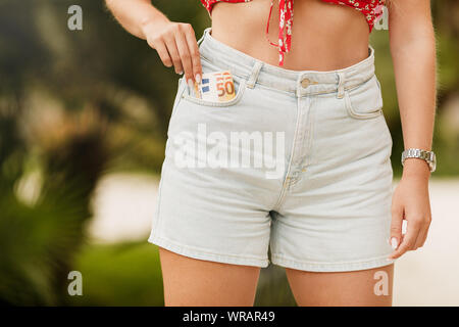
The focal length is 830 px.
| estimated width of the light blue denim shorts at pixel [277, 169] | 0.38 m |
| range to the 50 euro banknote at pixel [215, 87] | 1.36 m |
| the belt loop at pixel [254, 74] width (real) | 0.01 m |
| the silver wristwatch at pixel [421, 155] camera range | 1.41 m |
